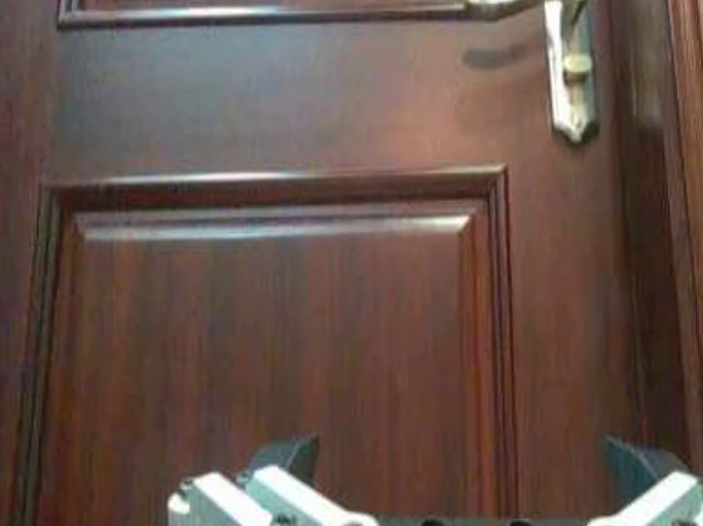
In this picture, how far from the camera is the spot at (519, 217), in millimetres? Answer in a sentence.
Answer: The z-distance from the camera to the spot at (519, 217) is 542mm.
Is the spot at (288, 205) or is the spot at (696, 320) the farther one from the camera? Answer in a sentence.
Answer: As for the spot at (288, 205) and the spot at (696, 320), the farther away is the spot at (288, 205).
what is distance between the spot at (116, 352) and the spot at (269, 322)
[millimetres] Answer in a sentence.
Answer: From the spot at (116, 352) to the spot at (269, 322) it is 137mm.
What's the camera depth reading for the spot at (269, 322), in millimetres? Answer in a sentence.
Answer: The distance between the lens and the spot at (269, 322) is 558mm.
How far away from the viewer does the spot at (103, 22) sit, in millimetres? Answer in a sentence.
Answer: The spot at (103, 22) is at a depth of 627mm.
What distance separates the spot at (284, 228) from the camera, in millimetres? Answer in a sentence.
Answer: The spot at (284, 228) appears at a camera distance of 569mm.
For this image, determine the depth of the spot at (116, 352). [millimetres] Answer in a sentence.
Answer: From where the picture was taken, the spot at (116, 352) is about 570mm away.
